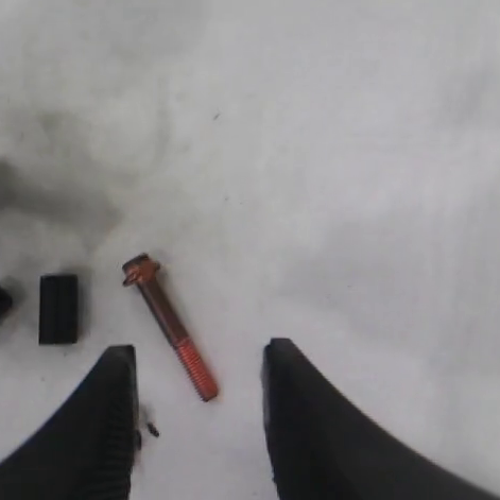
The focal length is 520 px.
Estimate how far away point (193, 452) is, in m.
0.227
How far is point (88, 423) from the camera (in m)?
0.085
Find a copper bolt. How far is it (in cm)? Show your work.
Position in the image: (140, 271)
Edges: (133, 259), (204, 400)
Apparent size = sqrt((204 - 133)**2 + (400 - 259)**2) = 158 px
Physical size ~ 6.9 cm
Distance = focal length * physical size / apparent size = 520 * 6.9 / 158 = 22.7 cm
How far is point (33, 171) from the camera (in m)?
0.255
